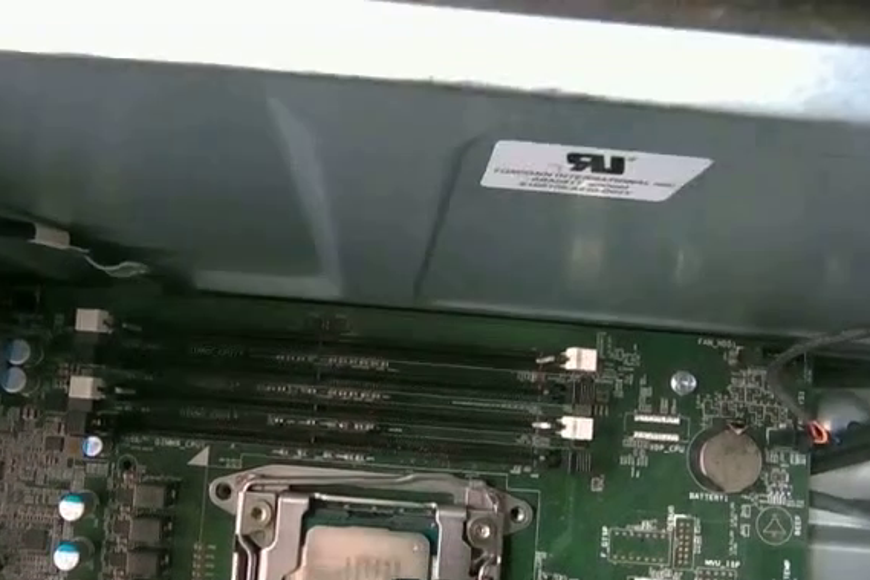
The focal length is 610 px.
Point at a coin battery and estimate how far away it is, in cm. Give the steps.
Location: (725, 453)
Endpoints: (708, 439), (752, 483)
Apparent size = √((752 − 708)² + (483 − 439)²) = 62 px
Actual size ≈ 2.0 cm
Depth = focal length × actual size ÷ apparent size = 610 × 2.0 ÷ 62 = 19.7 cm
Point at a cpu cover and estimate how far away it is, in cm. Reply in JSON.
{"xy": [248, 519], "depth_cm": 18.6}
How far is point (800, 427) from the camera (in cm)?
19.6
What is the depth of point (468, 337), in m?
0.197
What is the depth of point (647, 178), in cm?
9.0
